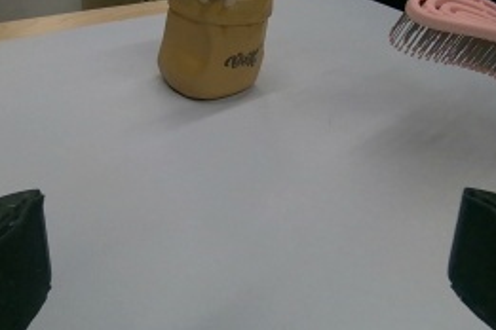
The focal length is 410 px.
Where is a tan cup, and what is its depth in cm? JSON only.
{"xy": [211, 44], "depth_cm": 29.3}
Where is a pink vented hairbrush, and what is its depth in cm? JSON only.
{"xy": [455, 29], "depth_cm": 24.7}
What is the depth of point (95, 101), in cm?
30.5
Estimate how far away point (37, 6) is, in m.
2.03
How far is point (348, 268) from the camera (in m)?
0.21
